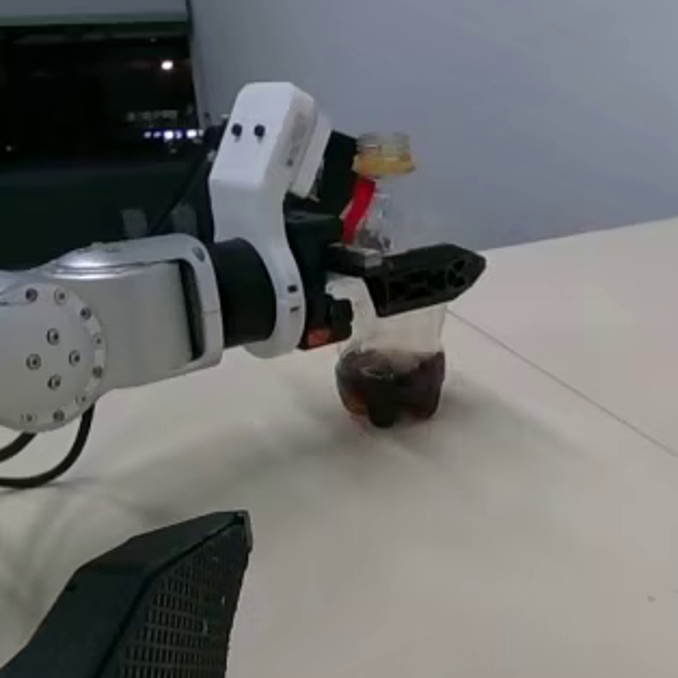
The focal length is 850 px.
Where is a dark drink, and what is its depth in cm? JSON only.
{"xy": [387, 389], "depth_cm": 45.4}
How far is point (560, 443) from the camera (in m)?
0.456
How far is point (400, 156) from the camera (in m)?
0.421
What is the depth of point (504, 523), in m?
0.391
